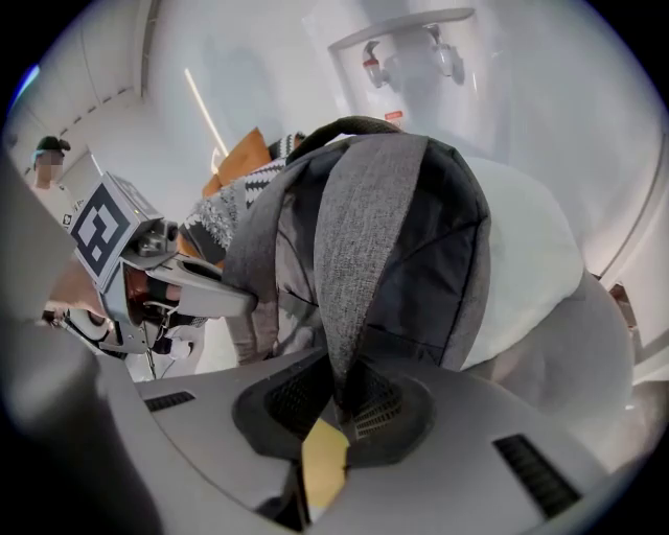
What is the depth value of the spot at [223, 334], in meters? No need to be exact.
0.33 meters.

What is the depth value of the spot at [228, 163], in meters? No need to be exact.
0.67 meters.

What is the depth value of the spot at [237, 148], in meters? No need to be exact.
0.60 meters.

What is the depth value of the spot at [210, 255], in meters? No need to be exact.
0.38 meters.

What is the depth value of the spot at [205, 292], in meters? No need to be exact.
0.11 meters.

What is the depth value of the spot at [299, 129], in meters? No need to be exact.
0.56 meters.

